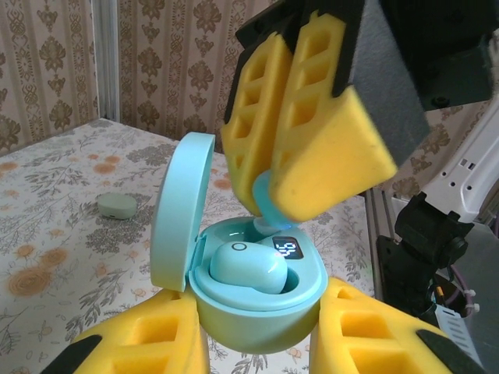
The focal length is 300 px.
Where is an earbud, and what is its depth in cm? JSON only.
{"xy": [253, 265], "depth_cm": 7.7}
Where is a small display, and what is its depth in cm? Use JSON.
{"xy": [286, 245], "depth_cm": 9.9}
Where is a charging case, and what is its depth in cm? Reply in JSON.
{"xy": [250, 321], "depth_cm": 7.0}
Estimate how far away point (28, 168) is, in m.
0.552
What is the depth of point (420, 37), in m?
0.110
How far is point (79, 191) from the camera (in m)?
0.526
